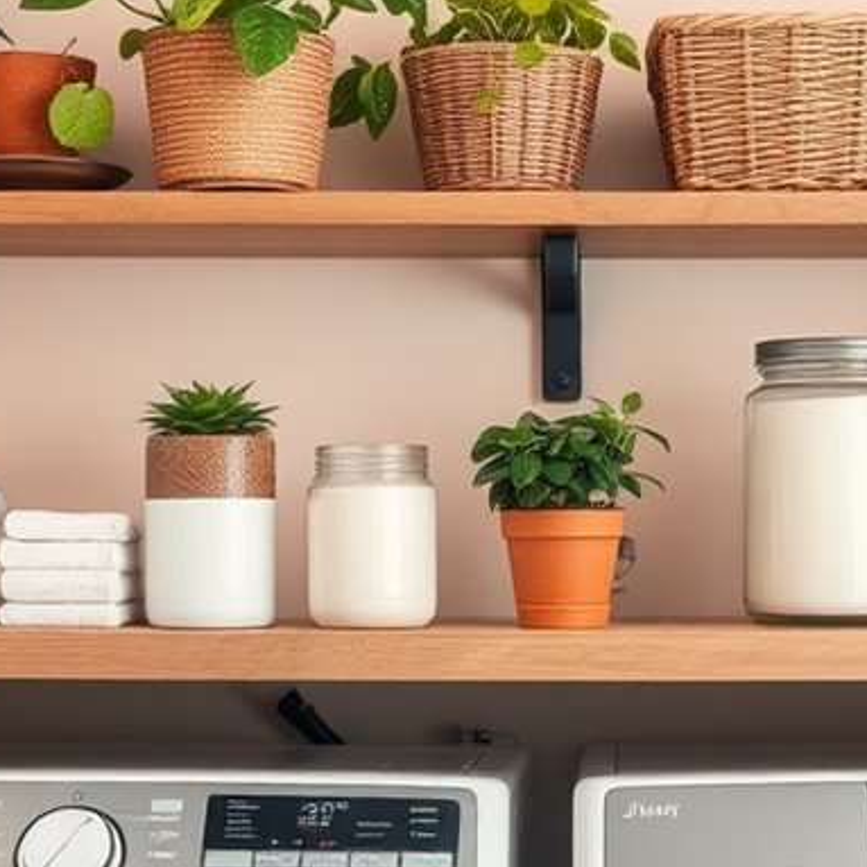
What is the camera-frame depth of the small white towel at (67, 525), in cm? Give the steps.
Edges: (0, 524), (136, 528)
Physical size across the line of sight ≈ 11.2 cm
Size in the image = √((136 − 0)² + (528 − 524)²) = 136 px
Focal length ≈ 2040 px
Depth = focal length × physical size / size in the image = 2040 × 11.2 / 136 = 168.0 cm
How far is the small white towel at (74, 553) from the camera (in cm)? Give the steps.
Edges: (0, 554), (136, 558)
Physical size across the line of sight ≈ 11.7 cm
Size in the image = √((136 − 0)² + (558 − 554)²) = 136 px
Depth = focal length × physical size / size in the image = 2040 × 11.7 / 136 = 175.5 cm
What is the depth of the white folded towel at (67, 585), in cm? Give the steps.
Edges: (0, 586), (136, 587)
Physical size across the line of sight ≈ 11.4 cm
Size in the image = √((136 − 0)² + (587 − 586)²) = 136 px
Depth = focal length × physical size / size in the image = 2040 × 11.4 / 136 = 171.0 cm
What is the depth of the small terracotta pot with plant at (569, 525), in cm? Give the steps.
Edges: (571, 409), (569, 631)
Physical size across the line of sight ≈ 18.2 cm
Size in the image = √((571 − 569)² + (631 − 409)²) = 222 px
Depth = focal length × physical size / size in the image = 2040 × 18.2 / 222 = 167.2 cm
